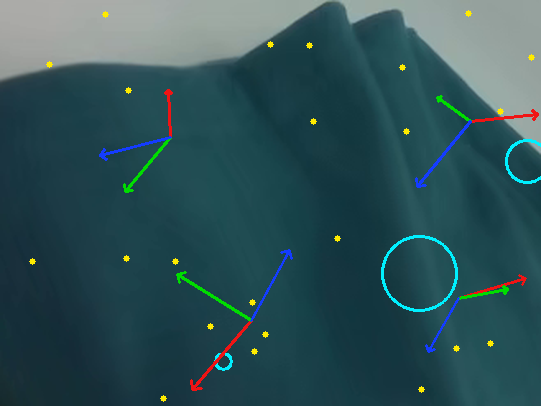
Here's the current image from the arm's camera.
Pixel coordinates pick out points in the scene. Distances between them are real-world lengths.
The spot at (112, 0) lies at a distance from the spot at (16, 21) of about 4.7 centimeters.
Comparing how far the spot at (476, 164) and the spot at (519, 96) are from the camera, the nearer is the spot at (476, 164).
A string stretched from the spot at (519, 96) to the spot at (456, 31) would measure 4.6 centimeters.
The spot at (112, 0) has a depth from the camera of 33.9 centimeters.
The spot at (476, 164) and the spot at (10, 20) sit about 17.7 centimeters from each other.
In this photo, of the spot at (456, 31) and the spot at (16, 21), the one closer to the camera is the spot at (16, 21).
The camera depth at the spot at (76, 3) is 32.5 centimeters.
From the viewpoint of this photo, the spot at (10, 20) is 29.9 centimeters away.
